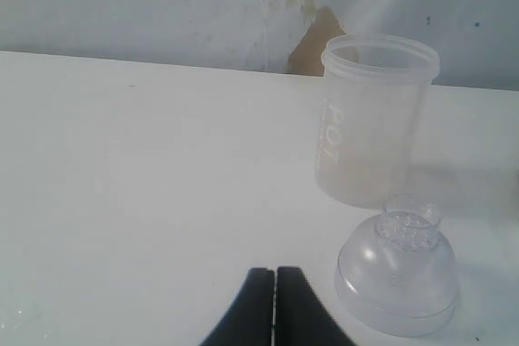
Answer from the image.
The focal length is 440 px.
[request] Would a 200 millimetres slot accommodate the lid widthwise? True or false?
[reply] True
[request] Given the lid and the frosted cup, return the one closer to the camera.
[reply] The lid
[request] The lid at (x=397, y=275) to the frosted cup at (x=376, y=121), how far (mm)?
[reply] 135 millimetres
